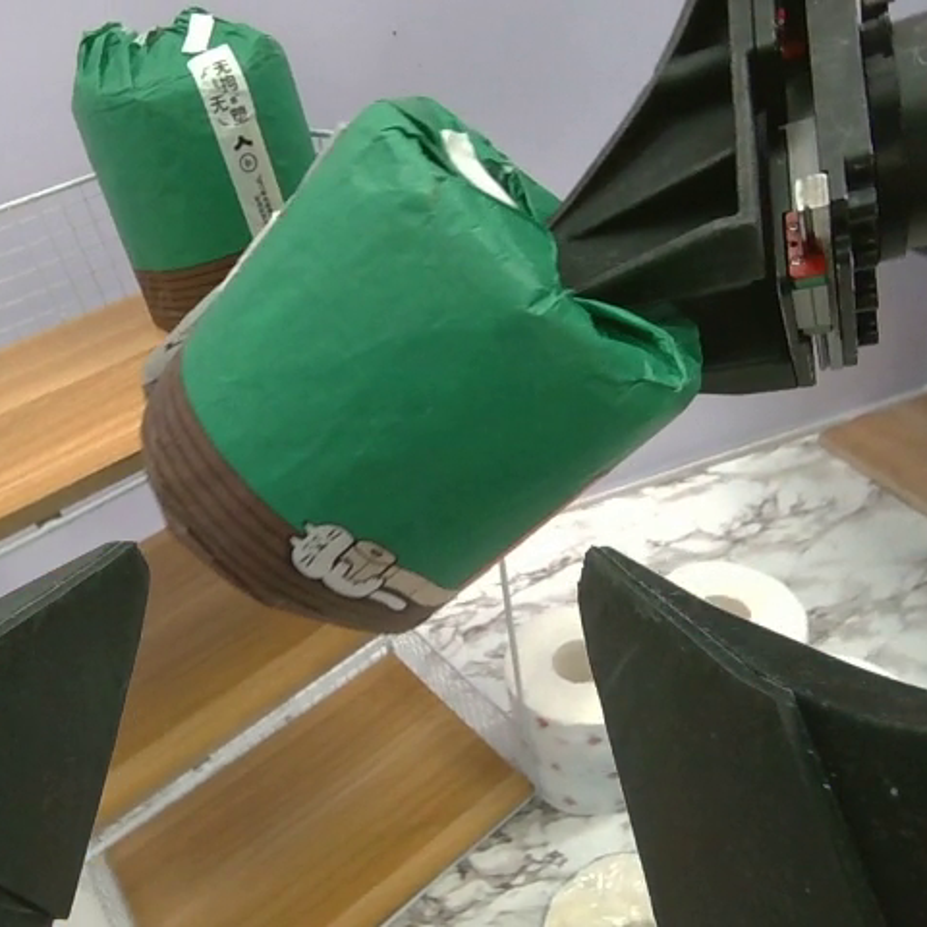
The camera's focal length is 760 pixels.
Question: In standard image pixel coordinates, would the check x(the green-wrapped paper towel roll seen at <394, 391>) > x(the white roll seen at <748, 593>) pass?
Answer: No

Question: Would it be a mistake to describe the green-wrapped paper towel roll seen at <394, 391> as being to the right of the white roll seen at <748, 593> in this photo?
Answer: Yes

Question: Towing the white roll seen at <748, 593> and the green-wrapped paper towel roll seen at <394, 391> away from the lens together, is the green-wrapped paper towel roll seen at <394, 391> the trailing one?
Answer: Yes

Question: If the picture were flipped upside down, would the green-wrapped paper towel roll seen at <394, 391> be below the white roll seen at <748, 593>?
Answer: Yes

